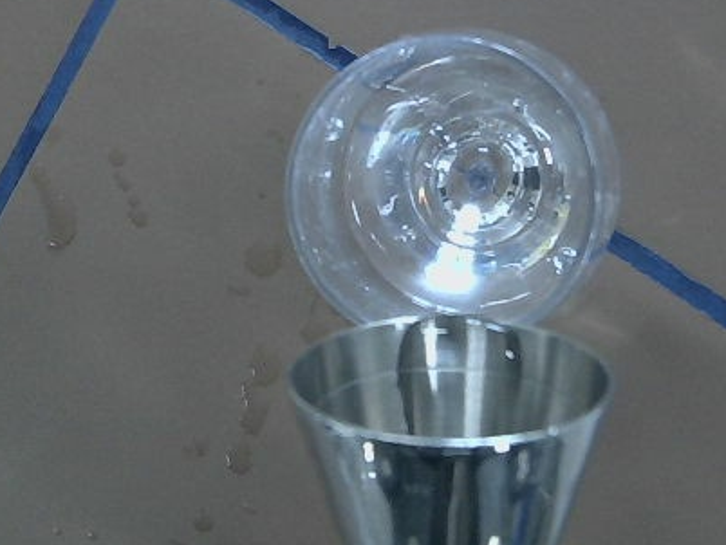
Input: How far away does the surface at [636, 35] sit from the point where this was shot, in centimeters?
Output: 33.4 centimeters
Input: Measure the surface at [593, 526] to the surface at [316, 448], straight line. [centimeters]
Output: 20.7 centimeters
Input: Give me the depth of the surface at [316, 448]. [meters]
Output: 0.203 meters
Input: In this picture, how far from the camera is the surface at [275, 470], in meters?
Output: 0.396 meters
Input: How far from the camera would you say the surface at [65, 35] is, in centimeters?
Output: 38.9 centimeters
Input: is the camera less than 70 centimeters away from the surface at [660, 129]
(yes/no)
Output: yes
